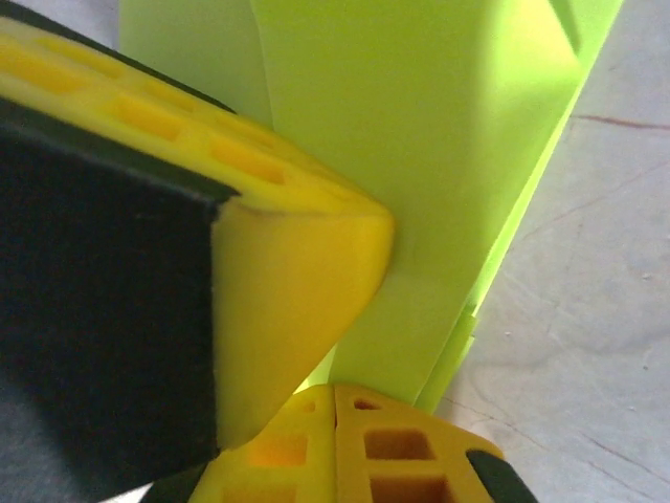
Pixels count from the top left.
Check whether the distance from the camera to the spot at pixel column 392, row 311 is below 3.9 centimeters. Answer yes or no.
no

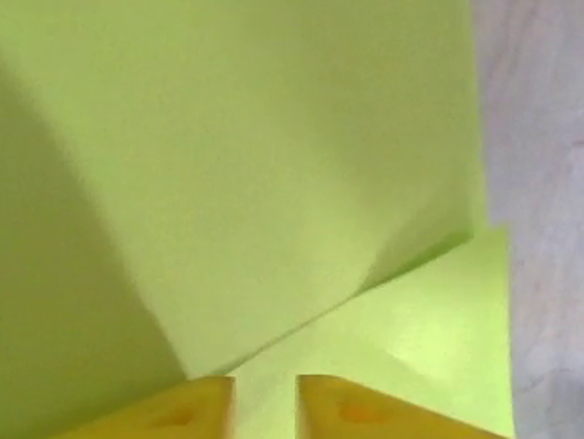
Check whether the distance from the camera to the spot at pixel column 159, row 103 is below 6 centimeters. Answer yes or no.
no

